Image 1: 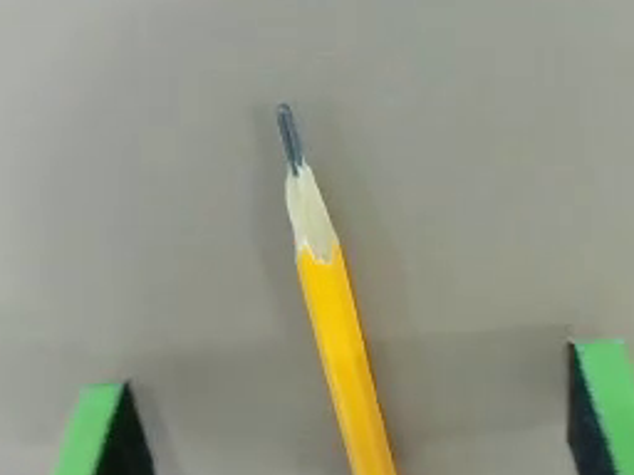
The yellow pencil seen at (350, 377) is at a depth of 15.2 cm.
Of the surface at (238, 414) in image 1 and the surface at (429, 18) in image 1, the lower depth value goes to the surface at (429, 18) in image 1.
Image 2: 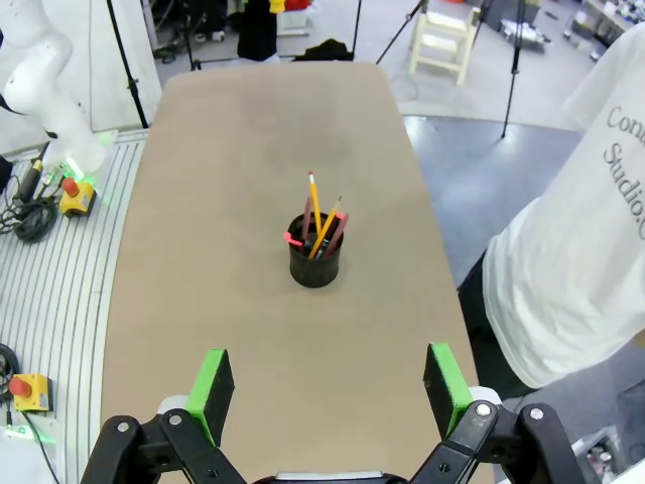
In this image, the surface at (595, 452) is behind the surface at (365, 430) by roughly 53.6 cm.
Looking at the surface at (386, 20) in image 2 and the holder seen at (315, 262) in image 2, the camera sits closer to the holder seen at (315, 262) in image 2.
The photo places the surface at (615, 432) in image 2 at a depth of 111.5 cm.
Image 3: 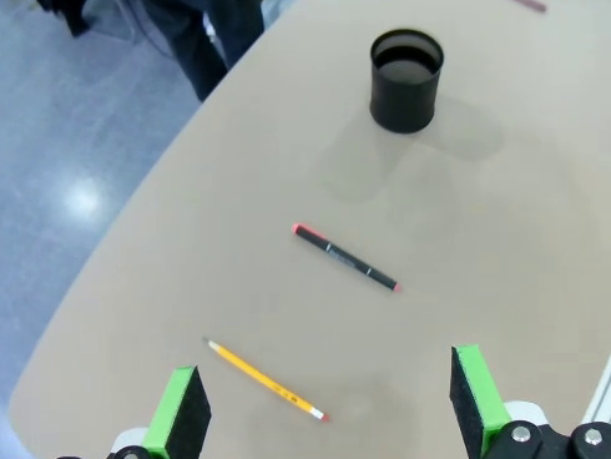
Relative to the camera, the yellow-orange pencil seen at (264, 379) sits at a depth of 46.0 cm.
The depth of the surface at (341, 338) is 47.1 cm.
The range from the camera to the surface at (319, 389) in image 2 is 51.6 cm.
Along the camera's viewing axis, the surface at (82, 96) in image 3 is 191.4 cm out.
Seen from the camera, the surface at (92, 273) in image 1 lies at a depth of 15.6 cm.
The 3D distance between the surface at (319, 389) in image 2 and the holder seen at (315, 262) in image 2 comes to 18.8 cm.
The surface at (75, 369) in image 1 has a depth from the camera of 16.6 cm.
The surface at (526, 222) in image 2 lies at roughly 59.8 cm from the camera.
